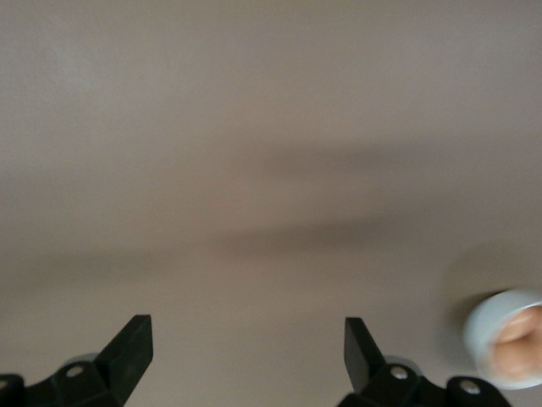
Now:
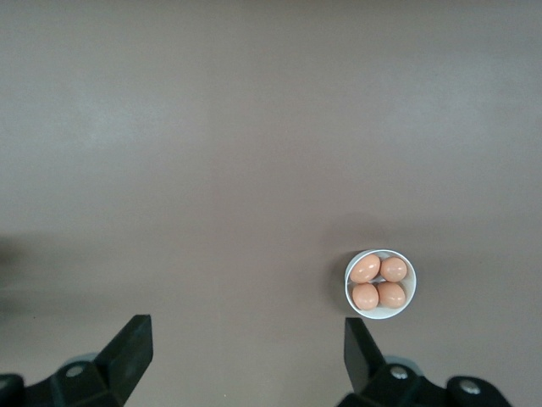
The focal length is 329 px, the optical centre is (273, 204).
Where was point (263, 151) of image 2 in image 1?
[376, 154]
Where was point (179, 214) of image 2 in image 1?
[243, 251]
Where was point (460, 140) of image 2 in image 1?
out of view
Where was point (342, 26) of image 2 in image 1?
out of view
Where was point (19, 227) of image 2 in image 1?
out of view
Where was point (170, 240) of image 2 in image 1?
[228, 286]
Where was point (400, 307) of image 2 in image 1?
out of view
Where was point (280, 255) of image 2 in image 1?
[385, 301]
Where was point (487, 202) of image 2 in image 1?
out of view
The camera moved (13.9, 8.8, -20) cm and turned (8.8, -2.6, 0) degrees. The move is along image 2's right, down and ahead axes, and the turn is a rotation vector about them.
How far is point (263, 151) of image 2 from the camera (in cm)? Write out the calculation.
Same point in image 1: (376, 154)
Lens distortion: small
Corrected for the turn = (376, 154) rotated by (-8.8, 2.6, 0) degrees = (391, 205)
Disparity in x = 391 − 263 = 128 px
Pixels from centre = 391 − 273 = 118 px
Depth = (focal length × move right − pixels from centre × move ahead) / disparity = (329 × 13.9 − 118 × (-20)) / 128 = (4573.1 − (-2360)) / 128 = 6933.1 / 128 = 54.2 cm
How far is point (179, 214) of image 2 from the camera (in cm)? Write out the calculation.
Same point in image 1: (243, 251)
Lens distortion: small
Corrected for the turn = (243, 251) rotated by (-8.8, 2.6, 0) degrees = (257, 304)
Disparity in y = 304 − 214 = 90 px
Pixels from centre = 304 − 204 = 100 px
Depth = (focal length × move down − pixels from centre × move ahead) / disparity = (329 × 8.8 − 100 × (-20)) / 90 = (2895.2 − (-2000)) / 90 = 4895.2 / 90 = 54.4 cm
